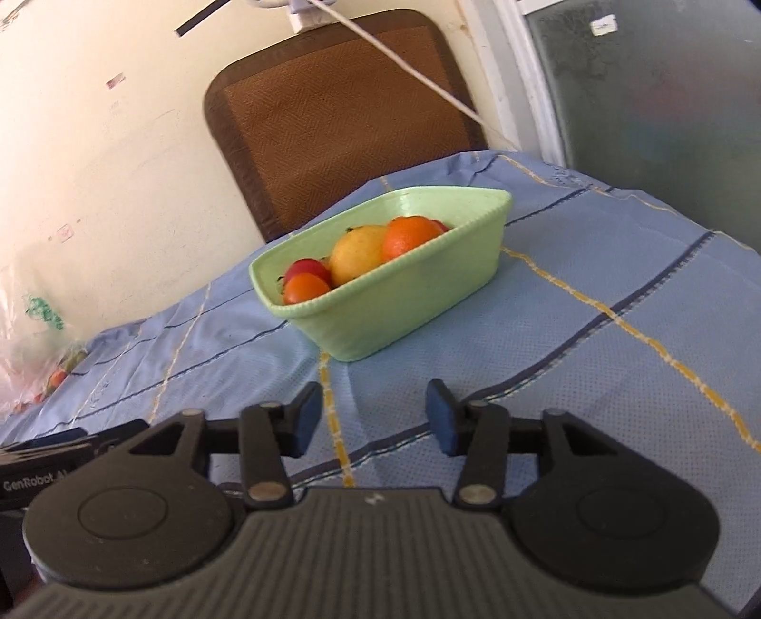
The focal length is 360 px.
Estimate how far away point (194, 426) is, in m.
0.077
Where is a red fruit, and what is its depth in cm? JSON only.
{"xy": [307, 265], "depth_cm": 22.6}
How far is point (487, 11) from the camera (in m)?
0.393
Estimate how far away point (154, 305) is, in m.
0.519
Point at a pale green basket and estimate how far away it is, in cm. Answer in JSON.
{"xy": [374, 310], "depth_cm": 19.1}
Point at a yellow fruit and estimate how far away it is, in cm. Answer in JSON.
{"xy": [357, 254], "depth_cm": 21.8}
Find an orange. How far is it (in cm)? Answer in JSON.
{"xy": [405, 233], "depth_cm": 19.3}
